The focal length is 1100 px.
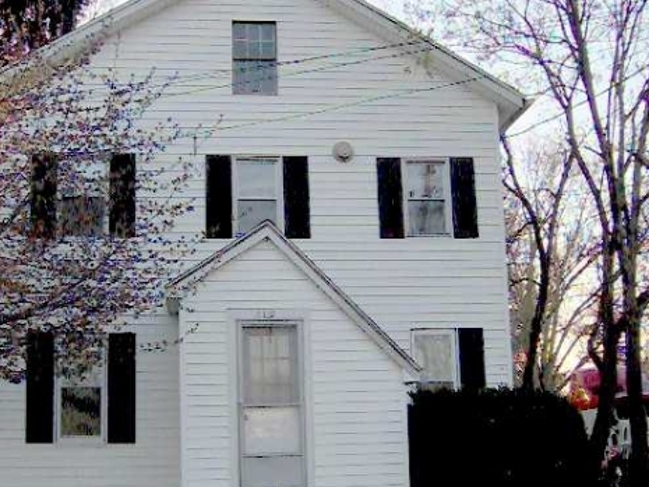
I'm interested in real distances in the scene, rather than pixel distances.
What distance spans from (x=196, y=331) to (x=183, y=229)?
2.87 metres

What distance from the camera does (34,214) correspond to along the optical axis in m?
12.6

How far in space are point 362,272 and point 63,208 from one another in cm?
543

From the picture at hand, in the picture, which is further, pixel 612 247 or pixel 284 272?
pixel 612 247

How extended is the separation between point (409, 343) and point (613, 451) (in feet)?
44.2

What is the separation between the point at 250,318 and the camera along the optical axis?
1467cm

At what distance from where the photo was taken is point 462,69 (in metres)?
17.9

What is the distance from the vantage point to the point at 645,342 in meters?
51.9

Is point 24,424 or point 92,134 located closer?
point 92,134

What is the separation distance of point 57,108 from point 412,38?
646 cm

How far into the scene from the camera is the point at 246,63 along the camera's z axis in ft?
58.3

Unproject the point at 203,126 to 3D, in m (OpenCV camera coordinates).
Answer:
(-1.92, -1.86, 17.30)

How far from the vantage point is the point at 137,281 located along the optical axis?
13.8m

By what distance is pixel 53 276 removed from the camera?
1283cm

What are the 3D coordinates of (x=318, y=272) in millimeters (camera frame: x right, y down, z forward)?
(-75, 392, 14666)

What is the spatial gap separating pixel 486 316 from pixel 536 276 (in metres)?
24.6

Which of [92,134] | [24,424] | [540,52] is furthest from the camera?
[540,52]

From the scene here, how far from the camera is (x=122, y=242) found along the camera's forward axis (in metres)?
13.2

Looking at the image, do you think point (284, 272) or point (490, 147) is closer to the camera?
point (284, 272)

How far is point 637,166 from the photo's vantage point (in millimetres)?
22275

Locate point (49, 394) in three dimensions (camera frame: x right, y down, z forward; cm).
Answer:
(-405, 222, 1604)

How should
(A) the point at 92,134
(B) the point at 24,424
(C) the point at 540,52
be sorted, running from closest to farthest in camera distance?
(A) the point at 92,134 → (B) the point at 24,424 → (C) the point at 540,52

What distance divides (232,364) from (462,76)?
6.59 meters
